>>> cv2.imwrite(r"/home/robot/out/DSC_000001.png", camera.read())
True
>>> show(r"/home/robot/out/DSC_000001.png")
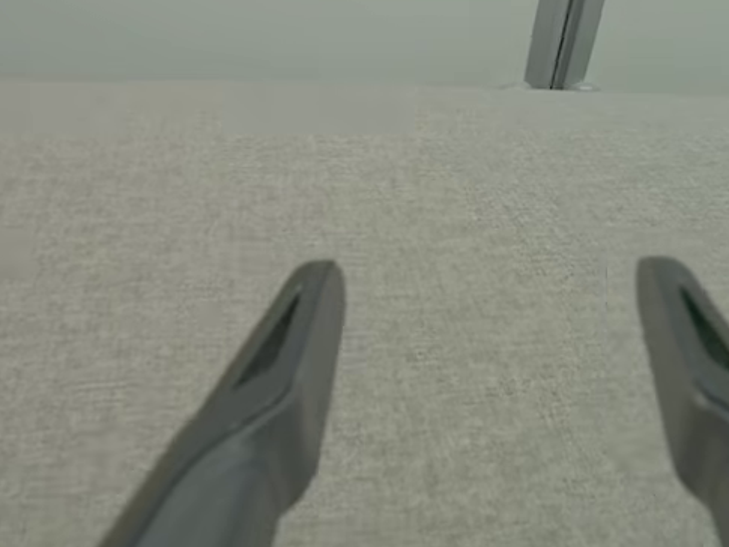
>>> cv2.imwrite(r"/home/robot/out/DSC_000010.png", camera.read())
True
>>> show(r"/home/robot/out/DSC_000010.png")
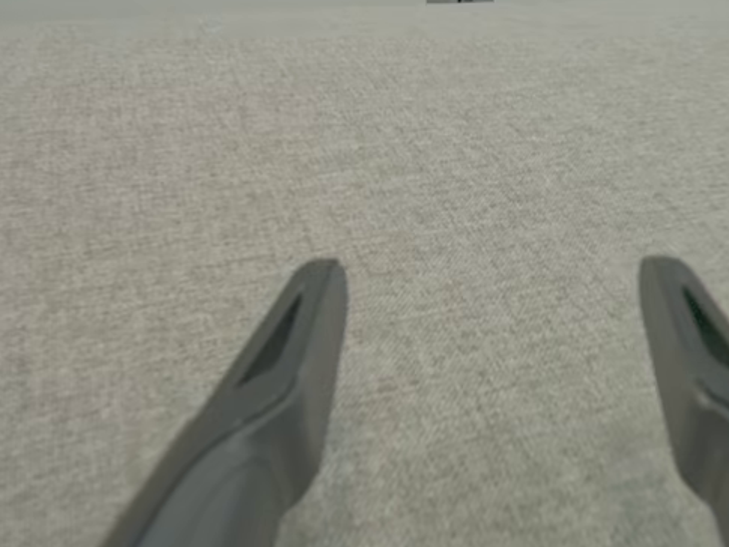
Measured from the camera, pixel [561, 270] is 15cm away.
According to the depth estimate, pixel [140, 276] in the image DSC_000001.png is 23cm from the camera.
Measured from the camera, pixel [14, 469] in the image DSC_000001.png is 18cm away.
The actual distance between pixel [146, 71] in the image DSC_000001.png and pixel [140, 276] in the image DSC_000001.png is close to 46cm.
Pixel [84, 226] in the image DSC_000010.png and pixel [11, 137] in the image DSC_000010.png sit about 5cm from each other.
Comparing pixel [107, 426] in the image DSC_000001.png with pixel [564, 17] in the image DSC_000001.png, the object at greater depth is pixel [564, 17] in the image DSC_000001.png.
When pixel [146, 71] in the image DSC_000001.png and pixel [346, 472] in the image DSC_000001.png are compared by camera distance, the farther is pixel [146, 71] in the image DSC_000001.png.
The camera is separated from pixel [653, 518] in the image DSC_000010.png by 11cm.
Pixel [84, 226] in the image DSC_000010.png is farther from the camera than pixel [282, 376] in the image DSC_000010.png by 8cm.
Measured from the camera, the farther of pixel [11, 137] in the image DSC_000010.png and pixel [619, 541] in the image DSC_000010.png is pixel [11, 137] in the image DSC_000010.png.
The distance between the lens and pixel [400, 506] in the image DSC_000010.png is 11cm.
